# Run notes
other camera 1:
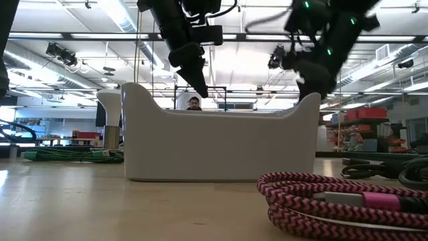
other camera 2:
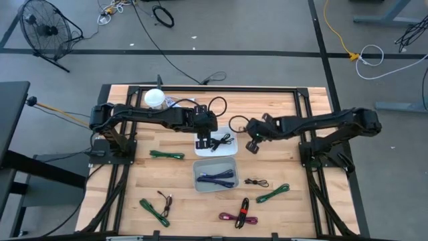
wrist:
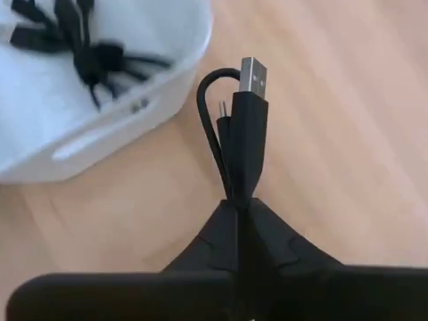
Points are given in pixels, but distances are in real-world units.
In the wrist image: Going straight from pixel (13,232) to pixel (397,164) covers 27.3 cm.
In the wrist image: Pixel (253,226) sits 8.1 cm from the camera.
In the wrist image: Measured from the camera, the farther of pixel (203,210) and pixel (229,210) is pixel (203,210).
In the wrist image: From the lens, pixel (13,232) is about 18.1 cm away.
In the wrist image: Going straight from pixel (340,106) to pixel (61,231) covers 21.8 cm.
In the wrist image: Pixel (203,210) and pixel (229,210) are 10.7 cm apart.
